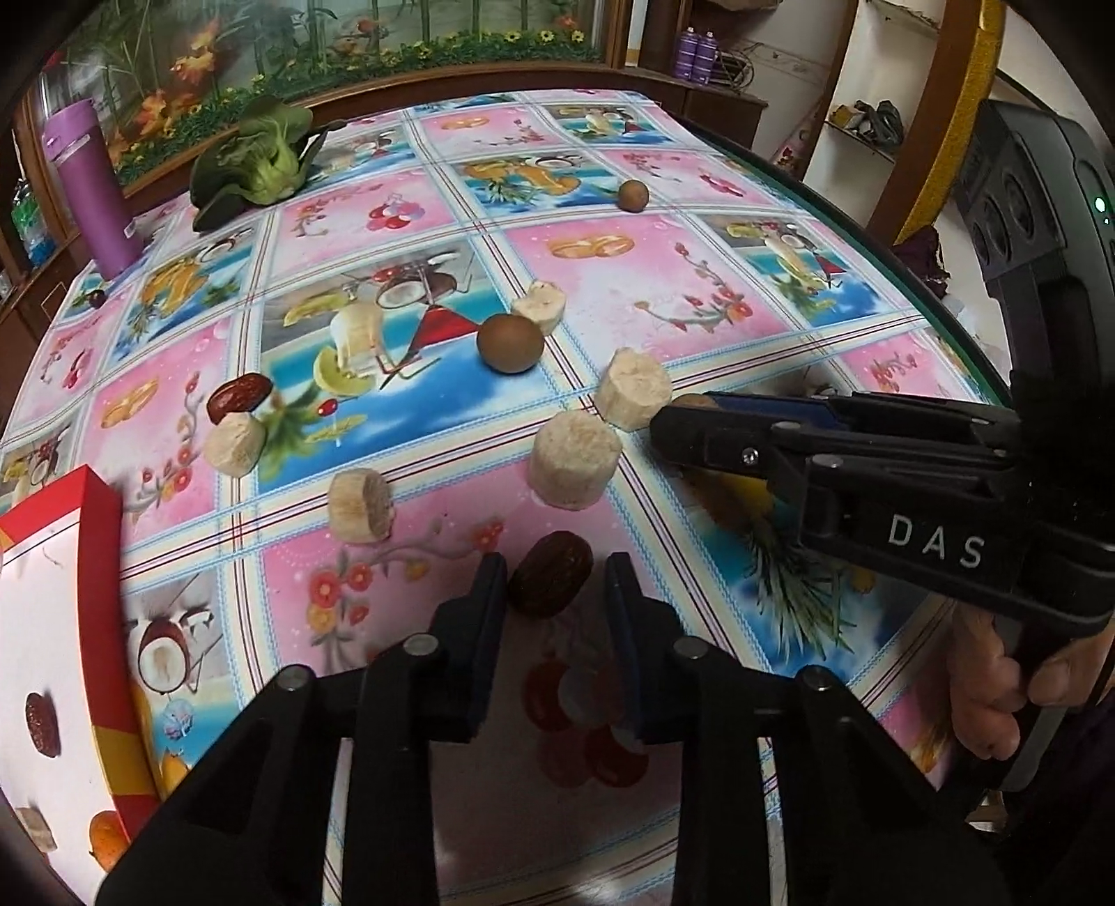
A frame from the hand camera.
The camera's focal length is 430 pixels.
the brown round fruit at <509, 341> real width: 2.6 cm
